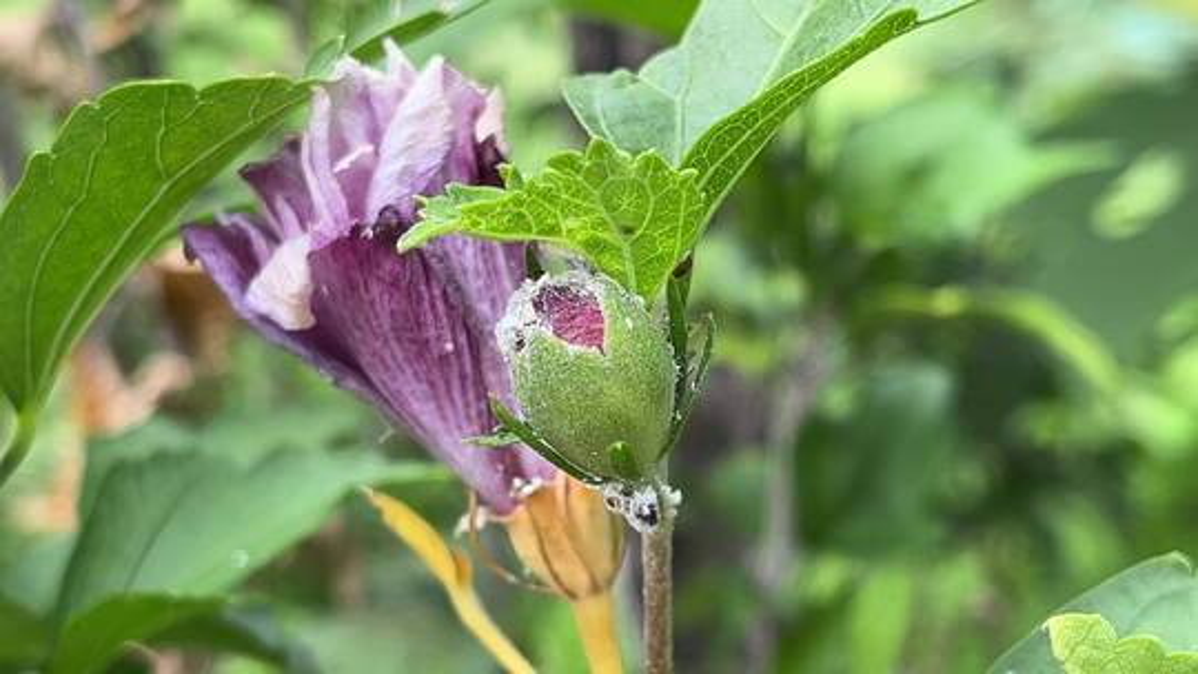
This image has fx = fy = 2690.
Report the depth value at the purple petal seen at <415, 353>.
1) 80 millimeters 2) 410 millimeters 3) 138 millimeters 4) 238 millimeters
4)
What's the depth of the green leaf seen at <584, 213> in this frame?
1) 215 millimeters 2) 951 millimeters 3) 452 millimeters 4) 102 millimeters
1)
How far does the camera sit from the wilted purple flower seen at <362, 271>?
1) 109 millimeters 2) 234 millimeters 3) 499 millimeters
2)
Can you tell if the point at <316, 302> is more than 600 millimeters away from the camera?
1) No 2) Yes
1)
Along the viewing direction, how far away is the point at <797, 87>?
1) 217 millimeters 2) 154 millimeters 3) 434 millimeters 4) 307 millimeters
1)
What's the camera depth reading for the point at <580, 315>?
1) 214 millimeters 2) 468 millimeters 3) 145 millimeters 4) 317 millimeters
1)
What is the distance between the camera and the point at <546, 338>?
1) 212 millimeters 2) 336 millimeters 3) 533 millimeters
1)
Distance of the green leaf seen at <584, 213> relative to the purple petal seen at <415, 353>?
1) 14 millimeters 2) 65 millimeters 3) 30 millimeters
3)
